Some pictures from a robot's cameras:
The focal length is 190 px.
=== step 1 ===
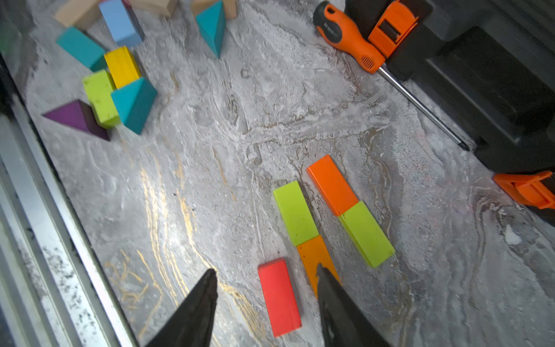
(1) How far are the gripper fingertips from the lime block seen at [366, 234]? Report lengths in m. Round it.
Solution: Around 0.15 meters, I'd say.
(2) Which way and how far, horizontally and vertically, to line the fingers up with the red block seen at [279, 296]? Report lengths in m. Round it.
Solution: 0.01 meters to the right and 0.10 meters down.
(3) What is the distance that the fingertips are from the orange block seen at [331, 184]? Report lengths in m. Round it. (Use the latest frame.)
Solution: The fingertips are 0.15 meters from the orange block seen at [331, 184].
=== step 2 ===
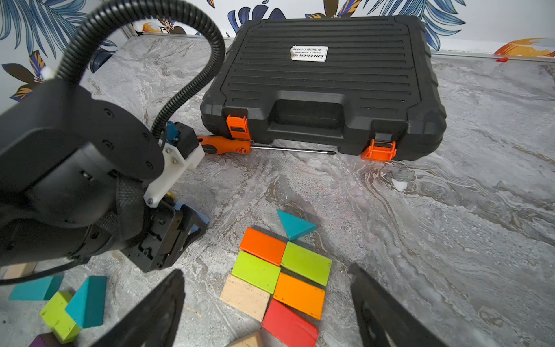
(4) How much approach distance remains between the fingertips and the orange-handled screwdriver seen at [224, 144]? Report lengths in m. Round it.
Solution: 0.27 meters.
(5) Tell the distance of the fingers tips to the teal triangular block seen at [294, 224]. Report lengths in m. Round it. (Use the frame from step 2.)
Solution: It's 0.17 meters.
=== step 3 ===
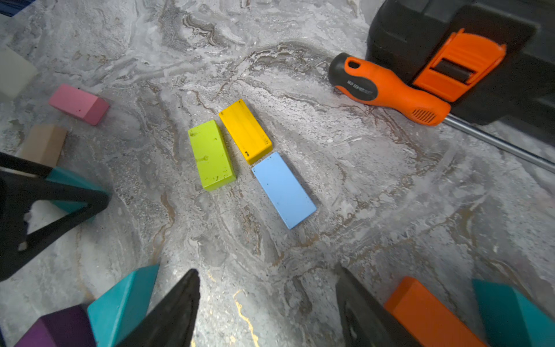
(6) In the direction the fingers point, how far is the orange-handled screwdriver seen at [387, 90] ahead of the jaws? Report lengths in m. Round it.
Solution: I'd say 0.13 meters.
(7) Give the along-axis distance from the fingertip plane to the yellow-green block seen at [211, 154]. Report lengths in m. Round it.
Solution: Roughly 0.11 meters ahead of the tips.
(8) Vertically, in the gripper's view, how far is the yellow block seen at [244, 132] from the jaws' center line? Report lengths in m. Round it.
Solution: Jog 0.03 meters up.
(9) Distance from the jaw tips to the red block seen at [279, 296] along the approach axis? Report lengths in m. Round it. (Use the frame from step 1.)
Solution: Something like 0.06 meters.
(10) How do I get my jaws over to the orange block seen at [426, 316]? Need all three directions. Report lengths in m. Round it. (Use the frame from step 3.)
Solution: It's 0.11 meters to the right, 0.05 meters down and 0.01 meters forward.
